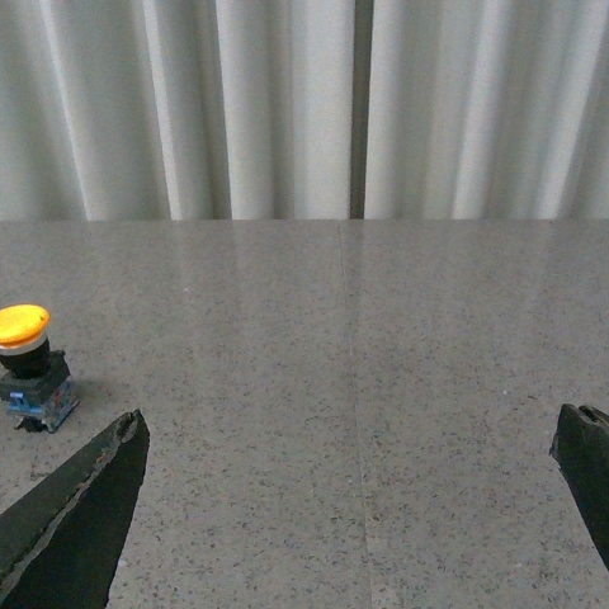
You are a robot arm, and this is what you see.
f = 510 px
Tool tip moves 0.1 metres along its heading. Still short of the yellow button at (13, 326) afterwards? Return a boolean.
True
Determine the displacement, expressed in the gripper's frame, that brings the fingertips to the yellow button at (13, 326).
It's 0.17 metres to the left, 0.08 metres down and 0.17 metres forward.
